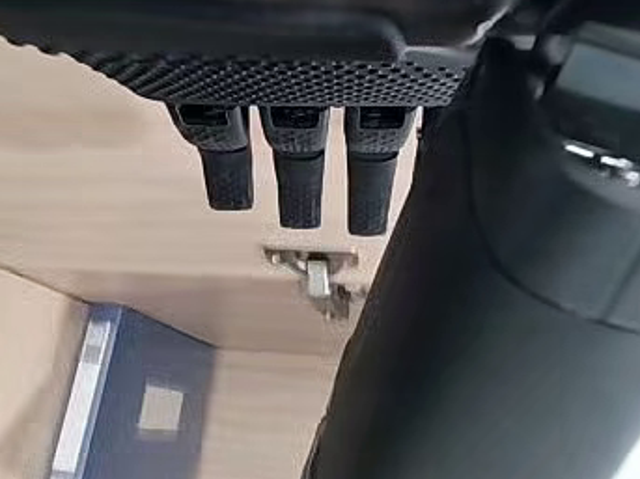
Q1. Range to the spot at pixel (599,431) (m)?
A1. 0.063

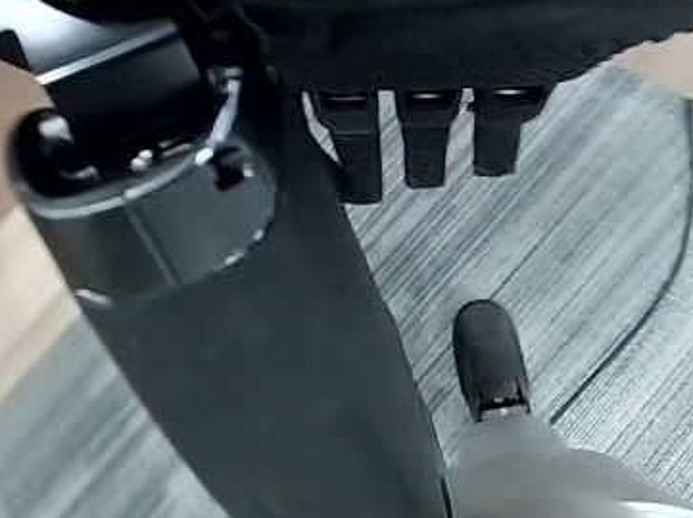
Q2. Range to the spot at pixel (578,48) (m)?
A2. 0.065

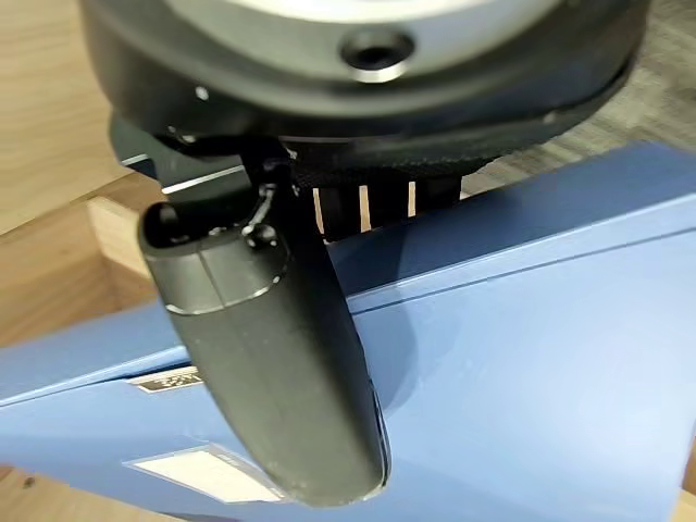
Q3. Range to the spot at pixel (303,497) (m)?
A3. 0.087

